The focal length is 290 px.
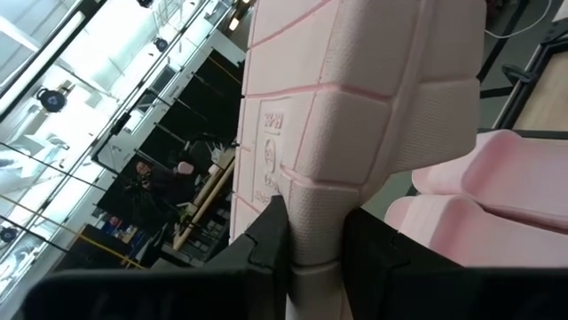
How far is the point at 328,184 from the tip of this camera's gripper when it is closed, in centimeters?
3.0

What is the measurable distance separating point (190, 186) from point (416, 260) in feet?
11.13

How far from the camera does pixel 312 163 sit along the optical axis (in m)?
0.08

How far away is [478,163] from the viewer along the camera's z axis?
12.95 inches

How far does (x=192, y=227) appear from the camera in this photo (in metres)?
2.79

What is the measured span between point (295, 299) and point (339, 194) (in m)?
0.04

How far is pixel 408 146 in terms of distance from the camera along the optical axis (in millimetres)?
88

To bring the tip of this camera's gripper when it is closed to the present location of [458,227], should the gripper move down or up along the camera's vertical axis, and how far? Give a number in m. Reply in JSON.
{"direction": "down", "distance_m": 0.053}

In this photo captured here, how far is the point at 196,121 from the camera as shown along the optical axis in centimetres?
402.0

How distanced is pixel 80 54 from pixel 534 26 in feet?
15.34

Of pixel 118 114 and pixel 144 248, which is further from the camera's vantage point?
pixel 118 114

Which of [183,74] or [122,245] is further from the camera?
[183,74]

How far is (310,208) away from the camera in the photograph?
3.23 inches

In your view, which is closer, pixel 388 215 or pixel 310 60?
pixel 310 60

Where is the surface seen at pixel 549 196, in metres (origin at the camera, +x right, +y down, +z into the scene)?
(0.258, 0.033, 0.278)

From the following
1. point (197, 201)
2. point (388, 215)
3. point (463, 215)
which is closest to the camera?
point (463, 215)

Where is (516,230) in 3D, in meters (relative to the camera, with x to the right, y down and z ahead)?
(0.231, 0.068, 0.283)

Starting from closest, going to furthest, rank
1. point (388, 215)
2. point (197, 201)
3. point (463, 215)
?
point (463, 215), point (388, 215), point (197, 201)

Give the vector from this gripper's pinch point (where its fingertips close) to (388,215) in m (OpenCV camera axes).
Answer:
(0.143, 0.060, 0.320)

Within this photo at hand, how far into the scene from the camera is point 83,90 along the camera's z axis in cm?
373.9

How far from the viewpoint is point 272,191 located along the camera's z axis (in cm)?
11.3

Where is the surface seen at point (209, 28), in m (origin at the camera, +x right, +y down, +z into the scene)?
(-1.190, -2.105, 4.477)

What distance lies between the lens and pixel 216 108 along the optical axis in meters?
4.11

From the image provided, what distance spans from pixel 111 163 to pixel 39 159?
872mm

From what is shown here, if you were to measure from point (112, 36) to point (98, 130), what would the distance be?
4.107ft

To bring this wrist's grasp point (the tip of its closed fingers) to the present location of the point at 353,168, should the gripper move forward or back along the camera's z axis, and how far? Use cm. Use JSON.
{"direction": "back", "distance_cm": 2.7}

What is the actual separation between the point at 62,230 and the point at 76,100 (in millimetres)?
1662
